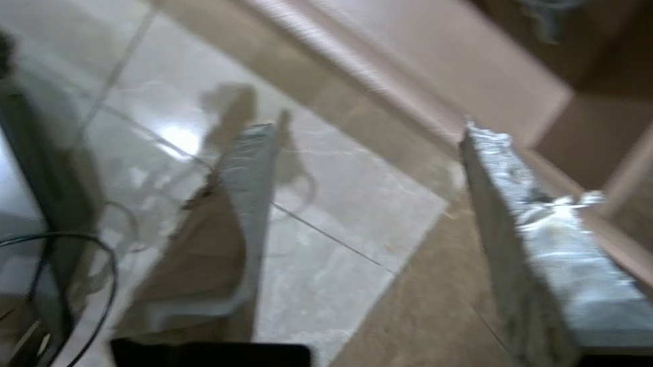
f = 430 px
Q1. camera to pixel (63, 281) distance pls
No need to be exact.
A1. It's about 50 centimetres away.

Q2. camera to pixel (39, 100) distance pls
No need to be exact.
A2. It's about 62 centimetres away.

Q3. camera to pixel (239, 112) distance pls
No need to be exact.
A3. It's about 67 centimetres away.

